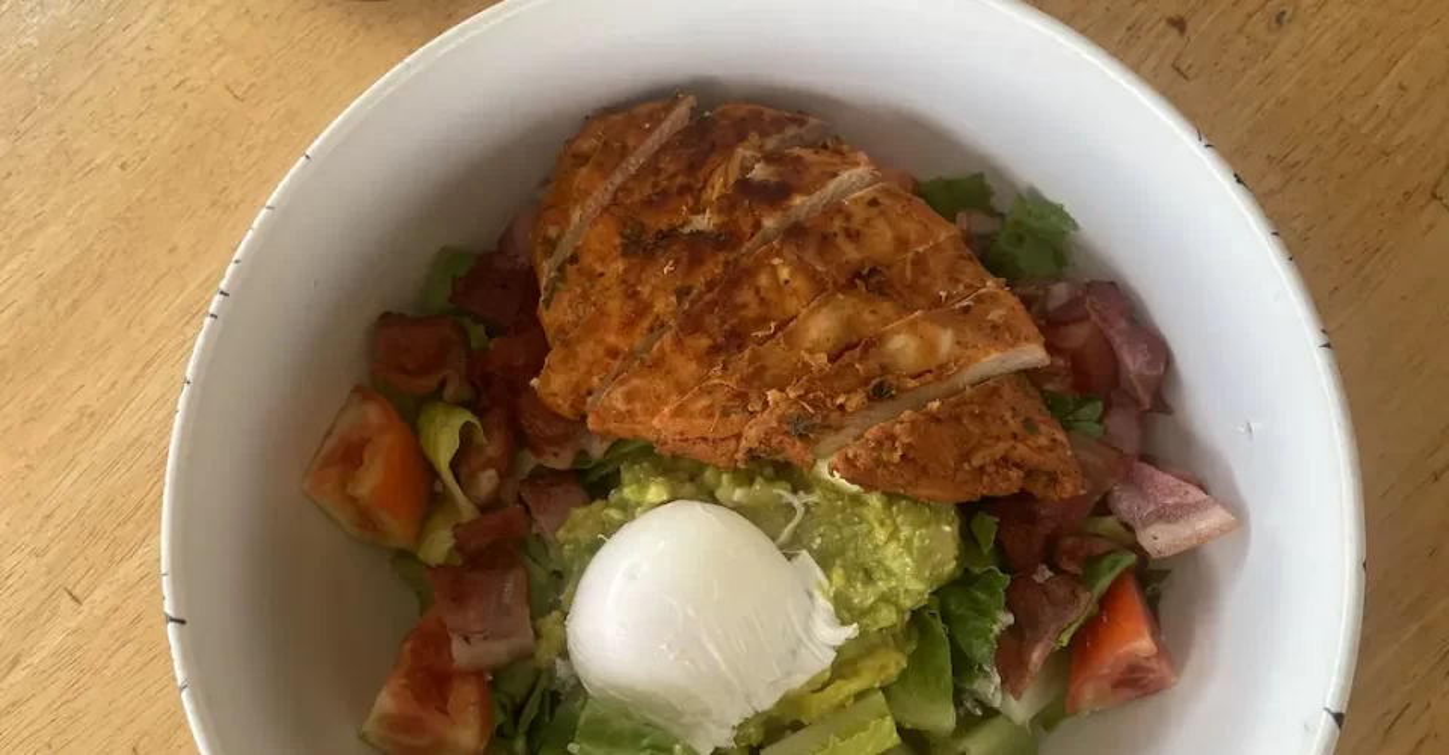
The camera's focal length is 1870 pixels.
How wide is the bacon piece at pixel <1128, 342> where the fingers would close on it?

18 millimeters

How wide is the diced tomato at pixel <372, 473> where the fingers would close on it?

28 millimeters

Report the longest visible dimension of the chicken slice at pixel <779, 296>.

81 millimeters

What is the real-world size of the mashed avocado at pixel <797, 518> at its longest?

81 millimeters

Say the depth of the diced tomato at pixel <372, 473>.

401 millimeters

